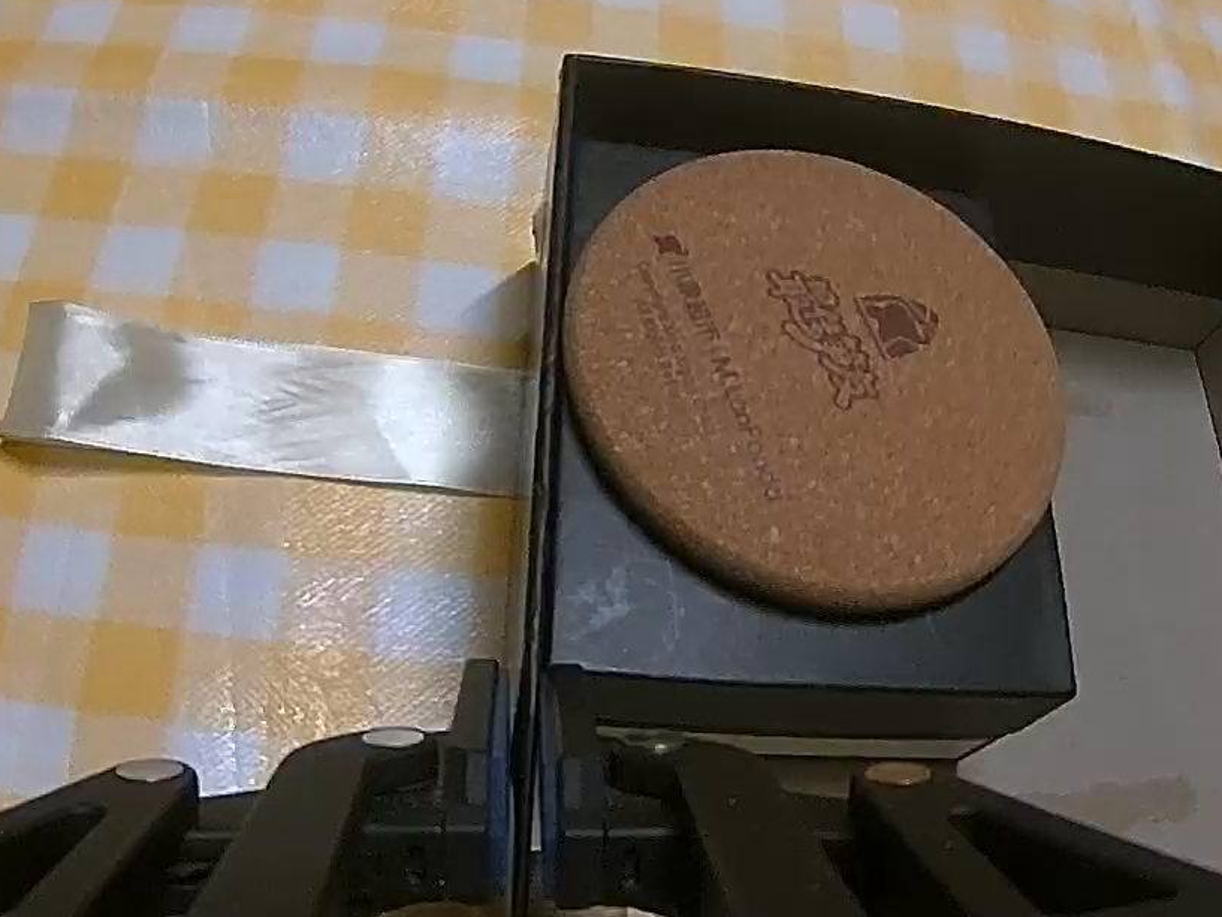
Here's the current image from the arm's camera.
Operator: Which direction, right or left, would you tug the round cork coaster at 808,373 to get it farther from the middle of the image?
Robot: right
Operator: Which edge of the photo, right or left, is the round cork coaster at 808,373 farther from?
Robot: left
